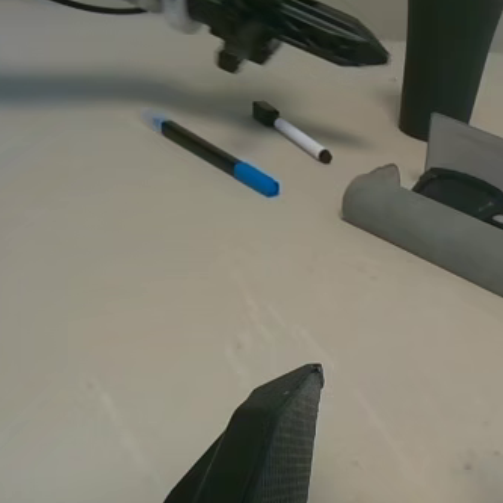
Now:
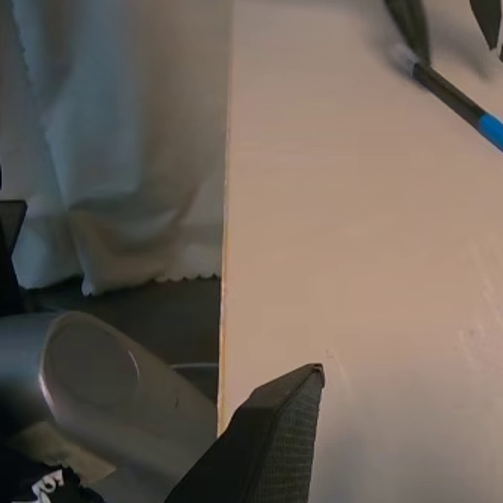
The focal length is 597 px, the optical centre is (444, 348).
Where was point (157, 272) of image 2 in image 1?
out of view
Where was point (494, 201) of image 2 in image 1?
[254, 234]
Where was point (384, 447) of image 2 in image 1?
[156, 456]
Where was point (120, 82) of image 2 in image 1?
out of view
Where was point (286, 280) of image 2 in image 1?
[35, 325]
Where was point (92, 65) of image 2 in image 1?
out of view
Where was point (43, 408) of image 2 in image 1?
out of view
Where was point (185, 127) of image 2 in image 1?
out of view
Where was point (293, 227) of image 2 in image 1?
[40, 276]
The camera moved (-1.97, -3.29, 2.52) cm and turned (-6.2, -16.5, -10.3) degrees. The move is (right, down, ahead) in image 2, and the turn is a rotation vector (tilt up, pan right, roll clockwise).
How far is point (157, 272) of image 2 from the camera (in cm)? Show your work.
In image 1: out of view, so can't triangulate
Depth by eye ≈ 135.1 cm
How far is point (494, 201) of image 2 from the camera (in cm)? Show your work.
In image 1: (254, 234)
Lens distortion: small
With the camera's turn undone = (254, 234) rotated by (6.2, 16.5, 10.3) degrees = (457, 155)
Disparity in y = 155 − 201 = -46 px
Pixels from centre = 155 − 348 = -193 px
Depth = (focal length × move down − pixels from centre × move ahead) ÷ disparity = (597 × (-3.29) − (-193) × 2.52) ÷ (-46) = (-1964.13 − (-486.36)) ÷ (-46) = -1477.77 ÷ (-46) = 32.1 cm
